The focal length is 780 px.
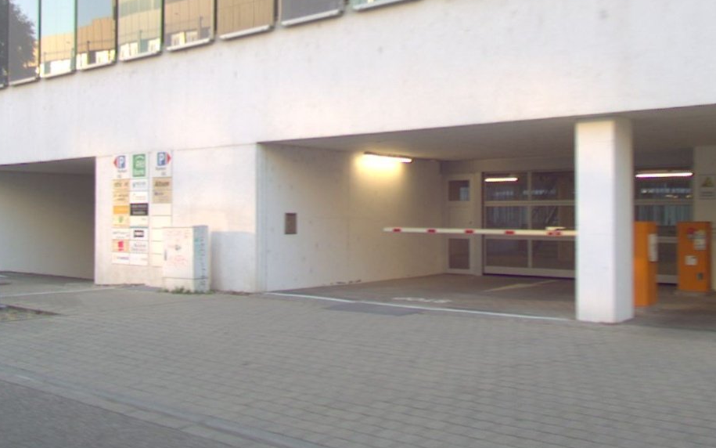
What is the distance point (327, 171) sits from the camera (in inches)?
533

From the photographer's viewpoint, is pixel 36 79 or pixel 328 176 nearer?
pixel 328 176

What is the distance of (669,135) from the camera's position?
11684 millimetres

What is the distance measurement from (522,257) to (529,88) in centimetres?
668

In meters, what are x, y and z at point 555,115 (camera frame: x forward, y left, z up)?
(9.29, -2.30, 1.24)

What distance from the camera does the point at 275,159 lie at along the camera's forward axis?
40.8 ft

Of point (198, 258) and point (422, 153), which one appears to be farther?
point (422, 153)

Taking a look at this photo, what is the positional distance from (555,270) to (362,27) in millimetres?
6633

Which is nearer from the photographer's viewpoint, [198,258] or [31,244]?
[198,258]

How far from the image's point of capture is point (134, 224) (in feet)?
45.9

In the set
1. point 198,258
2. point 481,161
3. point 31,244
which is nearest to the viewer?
point 198,258

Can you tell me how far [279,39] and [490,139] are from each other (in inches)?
140

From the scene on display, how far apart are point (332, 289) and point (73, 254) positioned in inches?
445

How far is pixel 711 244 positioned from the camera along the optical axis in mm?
12218

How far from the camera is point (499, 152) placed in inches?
567

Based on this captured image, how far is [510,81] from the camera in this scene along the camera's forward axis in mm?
9489

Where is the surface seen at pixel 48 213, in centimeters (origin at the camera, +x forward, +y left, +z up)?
(2079, 846, 28)

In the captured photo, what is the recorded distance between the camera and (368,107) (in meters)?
10.8

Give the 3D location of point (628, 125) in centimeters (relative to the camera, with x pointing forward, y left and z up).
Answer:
(927, -313, 112)

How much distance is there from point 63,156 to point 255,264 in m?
5.80

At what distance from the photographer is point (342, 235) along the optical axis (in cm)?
1388

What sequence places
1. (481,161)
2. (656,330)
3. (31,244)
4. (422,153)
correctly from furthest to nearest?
1. (31,244)
2. (481,161)
3. (422,153)
4. (656,330)

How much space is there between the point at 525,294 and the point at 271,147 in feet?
14.8
